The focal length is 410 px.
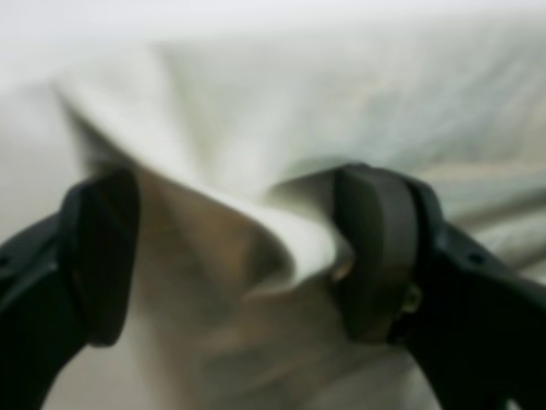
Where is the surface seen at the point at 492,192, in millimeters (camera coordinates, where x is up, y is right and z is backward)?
(3, 63, -122)

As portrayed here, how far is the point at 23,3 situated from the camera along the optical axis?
12.7 cm

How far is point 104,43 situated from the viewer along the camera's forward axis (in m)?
0.13

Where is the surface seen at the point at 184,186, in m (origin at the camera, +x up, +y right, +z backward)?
(0.005, -0.024, -0.111)

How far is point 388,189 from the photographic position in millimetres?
86

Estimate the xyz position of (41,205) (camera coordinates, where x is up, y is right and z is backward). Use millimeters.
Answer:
(0, -77, -132)

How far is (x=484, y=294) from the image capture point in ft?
0.23

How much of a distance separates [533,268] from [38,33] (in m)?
0.17

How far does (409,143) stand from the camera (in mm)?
120

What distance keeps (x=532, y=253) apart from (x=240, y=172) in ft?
0.29

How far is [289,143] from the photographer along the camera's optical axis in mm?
116

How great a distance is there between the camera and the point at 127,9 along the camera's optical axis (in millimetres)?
126

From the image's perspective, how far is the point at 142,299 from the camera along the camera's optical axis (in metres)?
0.12

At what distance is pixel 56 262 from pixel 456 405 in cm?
8.1

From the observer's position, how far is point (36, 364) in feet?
0.23

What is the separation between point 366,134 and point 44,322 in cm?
9.2
